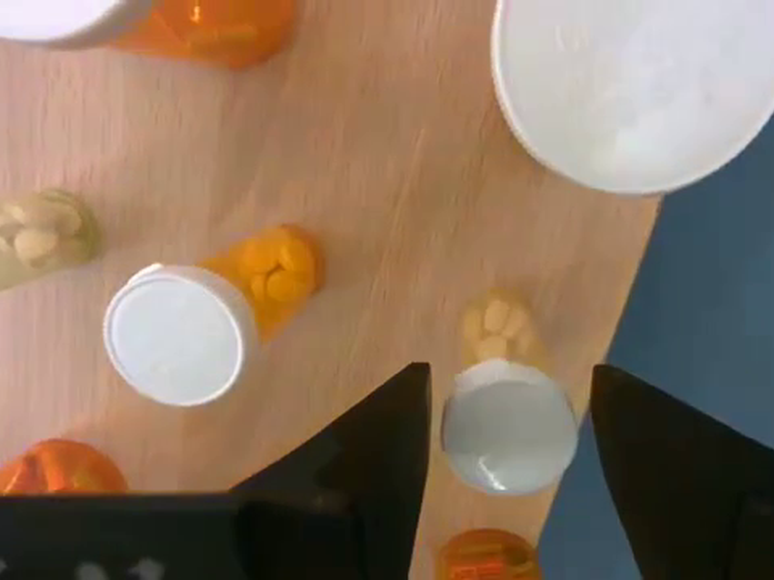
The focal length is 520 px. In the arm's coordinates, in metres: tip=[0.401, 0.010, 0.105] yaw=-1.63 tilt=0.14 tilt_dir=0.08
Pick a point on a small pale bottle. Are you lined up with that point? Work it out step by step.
Small pale bottle: at (507, 426)
Spot straight below the gripper: (514, 385)
Offset right in the picture: about -0.002 m
Offset up in the picture: about -0.003 m
Picture right, in the arm's axes = (cos(yaw), sin(yaw)) = (cos(-1.63), sin(-1.63)) = (-0.059, -0.998)
Picture up, in the arm's axes = (-sin(yaw), cos(yaw)) = (0.998, -0.059)
Move = offset right * picture right + offset up * picture up = -0.002 * (-0.059, -0.998) + (-0.003) * (0.998, -0.059) = (-0.003, 0.002) m
Goal = tip + move = (0.401, 0.010) + (-0.003, 0.002) = (0.398, 0.012) m
Length of the move = sqrt((-0.003)^2 + 0.002^2) = 0.004 m
Lined up (within 0.02 m)? 0.004 < 0.02, so yes
